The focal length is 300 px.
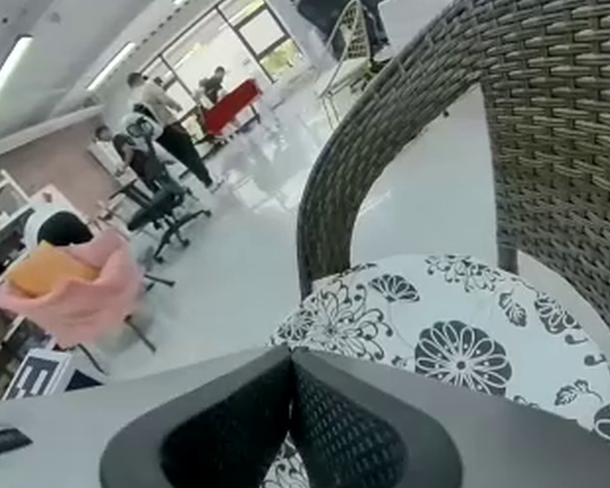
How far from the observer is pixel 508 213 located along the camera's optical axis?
0.249 meters

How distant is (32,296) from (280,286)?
4.746 feet

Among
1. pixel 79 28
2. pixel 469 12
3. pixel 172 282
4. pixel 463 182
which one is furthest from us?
pixel 79 28

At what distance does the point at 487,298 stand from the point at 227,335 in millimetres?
1123

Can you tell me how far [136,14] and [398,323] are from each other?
5.058 m

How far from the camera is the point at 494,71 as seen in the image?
0.607 feet

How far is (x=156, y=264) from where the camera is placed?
251.2 cm

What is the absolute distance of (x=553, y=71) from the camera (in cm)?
14.1

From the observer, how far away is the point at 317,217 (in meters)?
0.392

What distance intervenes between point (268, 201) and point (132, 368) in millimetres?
1329

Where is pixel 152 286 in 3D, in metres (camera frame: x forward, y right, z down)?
(2.211, -1.201, 0.360)

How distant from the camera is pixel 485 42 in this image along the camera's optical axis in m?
0.177

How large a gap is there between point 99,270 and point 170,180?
1049 millimetres

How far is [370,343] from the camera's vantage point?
331 millimetres

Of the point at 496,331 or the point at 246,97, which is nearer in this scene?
the point at 496,331

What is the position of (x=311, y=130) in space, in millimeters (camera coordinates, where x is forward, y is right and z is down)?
(2567, 67, -1027)

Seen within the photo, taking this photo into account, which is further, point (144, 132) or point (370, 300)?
point (144, 132)

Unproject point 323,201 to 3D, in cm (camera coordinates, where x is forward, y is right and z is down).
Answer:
(38.4, 2.5, -5.5)

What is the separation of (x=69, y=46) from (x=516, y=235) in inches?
194.88

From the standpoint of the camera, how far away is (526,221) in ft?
0.760

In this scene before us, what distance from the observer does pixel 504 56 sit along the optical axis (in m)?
0.170

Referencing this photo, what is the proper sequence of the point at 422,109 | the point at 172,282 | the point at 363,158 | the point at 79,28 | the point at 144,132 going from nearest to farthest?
the point at 422,109 → the point at 363,158 → the point at 172,282 → the point at 144,132 → the point at 79,28

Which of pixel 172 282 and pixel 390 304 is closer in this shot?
pixel 390 304
